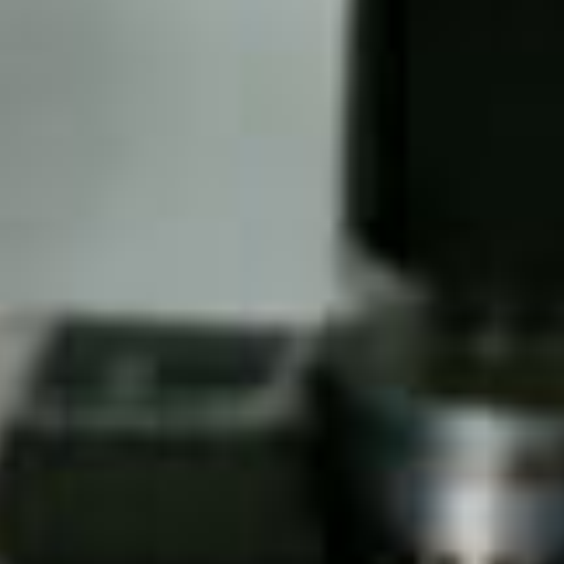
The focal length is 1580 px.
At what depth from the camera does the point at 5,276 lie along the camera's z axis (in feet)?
0.653

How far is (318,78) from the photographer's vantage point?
182mm

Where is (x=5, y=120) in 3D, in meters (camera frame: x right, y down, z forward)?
(-0.032, -0.019, 0.189)

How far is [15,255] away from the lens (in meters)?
0.198

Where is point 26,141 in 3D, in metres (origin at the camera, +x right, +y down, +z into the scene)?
(-0.030, -0.017, 0.190)

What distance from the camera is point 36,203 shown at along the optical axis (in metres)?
0.194

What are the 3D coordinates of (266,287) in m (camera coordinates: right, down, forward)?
(-0.002, 0.001, 0.197)

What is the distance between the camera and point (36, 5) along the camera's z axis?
182 millimetres

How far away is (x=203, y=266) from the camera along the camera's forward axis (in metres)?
0.196

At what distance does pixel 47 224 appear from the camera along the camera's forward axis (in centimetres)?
19.5

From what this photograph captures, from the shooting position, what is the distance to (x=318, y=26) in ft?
0.588

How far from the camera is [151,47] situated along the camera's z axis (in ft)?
0.599
